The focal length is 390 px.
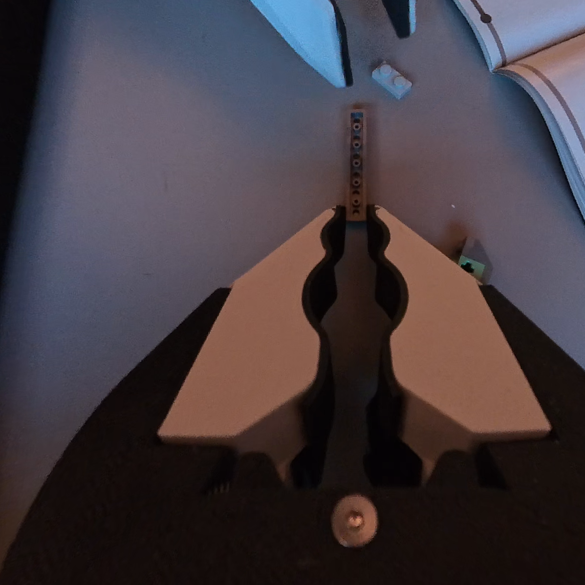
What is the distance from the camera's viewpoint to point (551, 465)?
5.7 cm

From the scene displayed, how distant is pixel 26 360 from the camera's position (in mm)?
160

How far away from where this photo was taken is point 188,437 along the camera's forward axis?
7.1 cm

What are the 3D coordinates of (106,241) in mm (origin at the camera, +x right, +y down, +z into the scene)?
(-67, -21, 162)

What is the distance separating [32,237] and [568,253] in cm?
20.5

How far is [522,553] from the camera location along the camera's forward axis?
4.7 cm

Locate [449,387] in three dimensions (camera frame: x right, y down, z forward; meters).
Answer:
(0.029, 0.017, 0.070)

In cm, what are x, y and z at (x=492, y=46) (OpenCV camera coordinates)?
(8.7, -10.7, 14.6)

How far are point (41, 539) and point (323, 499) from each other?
0.123ft

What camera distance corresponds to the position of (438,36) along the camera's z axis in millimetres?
155

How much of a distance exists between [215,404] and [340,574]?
0.034 metres

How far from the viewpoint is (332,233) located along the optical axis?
0.393 feet

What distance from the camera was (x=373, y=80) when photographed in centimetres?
15.6

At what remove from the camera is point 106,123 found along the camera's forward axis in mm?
168

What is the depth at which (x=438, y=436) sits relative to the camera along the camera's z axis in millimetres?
67
